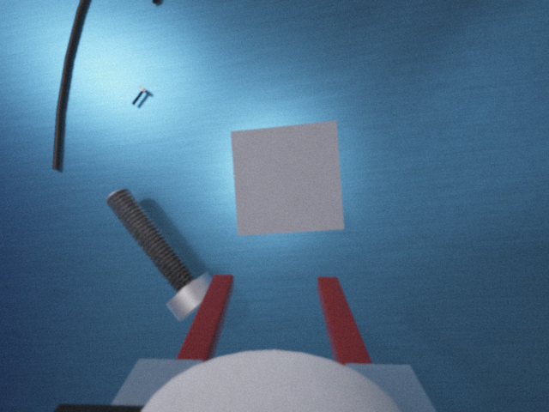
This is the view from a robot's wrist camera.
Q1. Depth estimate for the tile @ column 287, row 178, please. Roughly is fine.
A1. From where the picture was taken, the tile @ column 287, row 178 is about 23 cm away.

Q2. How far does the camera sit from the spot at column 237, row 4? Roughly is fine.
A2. The distance from the camera to the spot at column 237, row 4 is 24 cm.

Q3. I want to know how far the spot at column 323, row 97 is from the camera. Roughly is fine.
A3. The estimated depth of the spot at column 323, row 97 from the camera is 24 cm.

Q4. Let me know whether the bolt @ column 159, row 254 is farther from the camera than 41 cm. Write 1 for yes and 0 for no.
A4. 0

